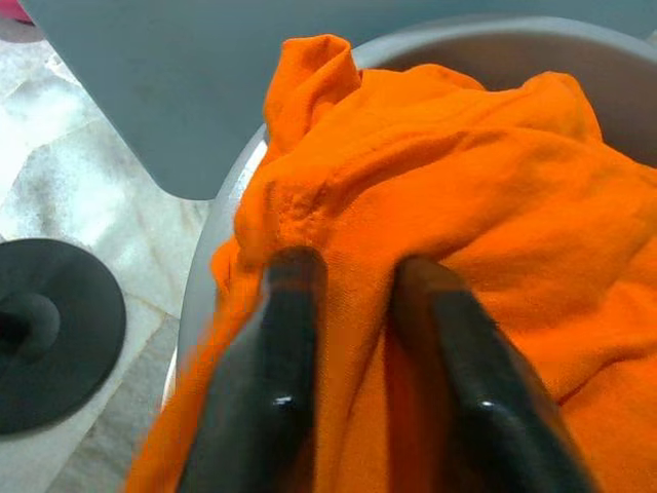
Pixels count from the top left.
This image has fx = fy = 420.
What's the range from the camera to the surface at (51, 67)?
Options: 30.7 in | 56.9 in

30.7 in

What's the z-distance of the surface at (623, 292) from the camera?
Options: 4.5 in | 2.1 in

4.5 in

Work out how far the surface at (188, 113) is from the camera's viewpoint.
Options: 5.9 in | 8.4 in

8.4 in

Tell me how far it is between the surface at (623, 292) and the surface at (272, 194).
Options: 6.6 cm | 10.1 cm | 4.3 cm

10.1 cm

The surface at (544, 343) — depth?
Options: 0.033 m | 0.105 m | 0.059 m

0.105 m

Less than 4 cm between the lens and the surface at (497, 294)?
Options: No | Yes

No

